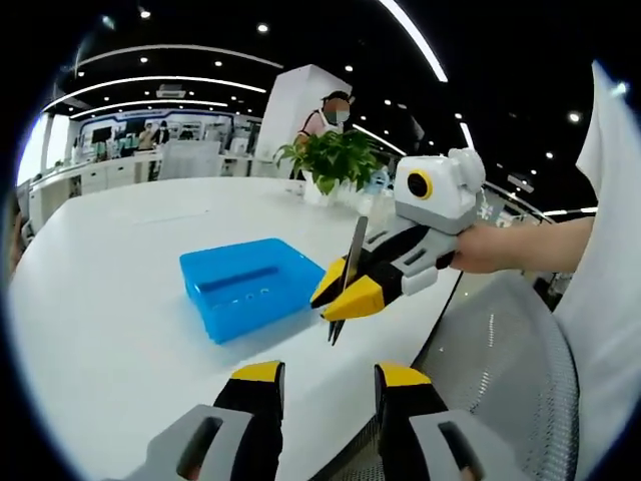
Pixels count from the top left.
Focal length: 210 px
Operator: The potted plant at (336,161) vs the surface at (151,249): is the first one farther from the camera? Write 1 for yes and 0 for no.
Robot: 1
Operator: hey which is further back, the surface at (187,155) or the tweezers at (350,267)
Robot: The surface at (187,155).
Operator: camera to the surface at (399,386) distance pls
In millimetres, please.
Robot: About 79 millimetres.
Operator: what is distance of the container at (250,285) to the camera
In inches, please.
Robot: About 11.6 inches.
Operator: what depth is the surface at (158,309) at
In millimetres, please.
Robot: About 198 millimetres.
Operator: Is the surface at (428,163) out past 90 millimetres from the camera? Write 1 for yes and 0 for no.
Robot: 1
